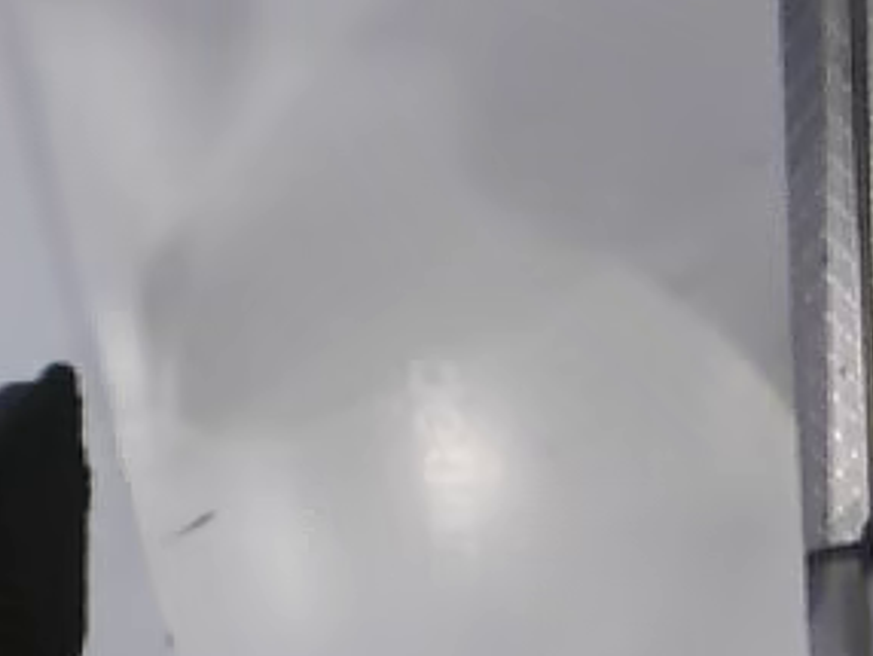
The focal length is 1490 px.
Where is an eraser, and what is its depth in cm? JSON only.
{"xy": [434, 276], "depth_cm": 13.0}
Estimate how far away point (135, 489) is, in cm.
14.1
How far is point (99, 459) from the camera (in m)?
0.181
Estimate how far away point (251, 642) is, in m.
0.147
